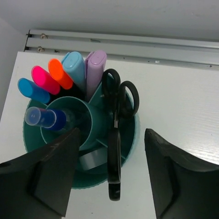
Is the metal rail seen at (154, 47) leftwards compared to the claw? no
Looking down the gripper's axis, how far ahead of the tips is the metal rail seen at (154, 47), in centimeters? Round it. Approx. 21 centimeters.
